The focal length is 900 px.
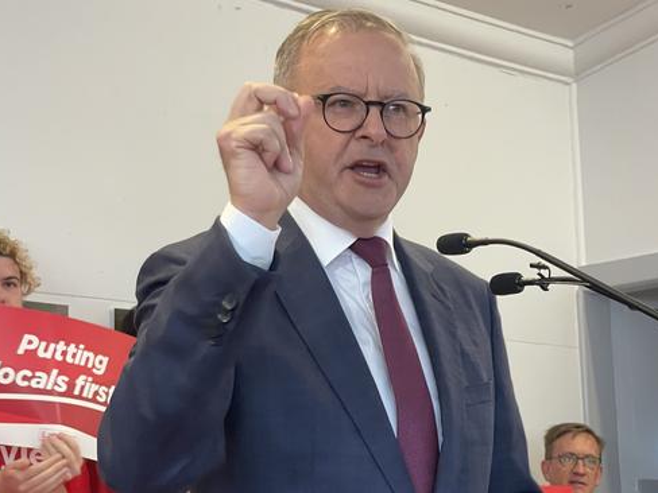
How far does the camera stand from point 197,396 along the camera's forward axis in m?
0.91

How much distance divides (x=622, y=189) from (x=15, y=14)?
9.00ft

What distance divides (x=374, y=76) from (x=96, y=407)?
4.65 ft

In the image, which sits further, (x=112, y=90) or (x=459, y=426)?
(x=112, y=90)

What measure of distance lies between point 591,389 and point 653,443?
43 cm

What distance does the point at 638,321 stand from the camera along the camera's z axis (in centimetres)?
442

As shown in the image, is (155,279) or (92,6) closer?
(155,279)

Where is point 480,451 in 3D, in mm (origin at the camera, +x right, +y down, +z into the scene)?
(193, 261, 1144)

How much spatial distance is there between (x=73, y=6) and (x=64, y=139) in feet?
1.64

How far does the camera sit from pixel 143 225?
3.25 metres

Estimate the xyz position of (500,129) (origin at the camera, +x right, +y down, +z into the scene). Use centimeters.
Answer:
(82, -56, 429)

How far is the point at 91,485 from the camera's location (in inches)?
97.0

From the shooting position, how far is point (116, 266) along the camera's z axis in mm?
3183

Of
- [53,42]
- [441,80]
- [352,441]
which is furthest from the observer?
[441,80]

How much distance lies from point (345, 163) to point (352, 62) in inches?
5.3

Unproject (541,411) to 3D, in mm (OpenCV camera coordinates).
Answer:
(969, 754, 4105)

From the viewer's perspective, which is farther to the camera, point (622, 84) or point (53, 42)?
point (622, 84)

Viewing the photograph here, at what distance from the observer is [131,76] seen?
332cm

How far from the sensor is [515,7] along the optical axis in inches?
164

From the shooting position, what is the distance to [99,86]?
325cm

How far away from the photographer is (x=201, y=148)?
3420 mm

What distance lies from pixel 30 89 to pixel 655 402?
3183 millimetres

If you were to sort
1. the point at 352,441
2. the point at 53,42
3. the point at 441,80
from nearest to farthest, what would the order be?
the point at 352,441 → the point at 53,42 → the point at 441,80
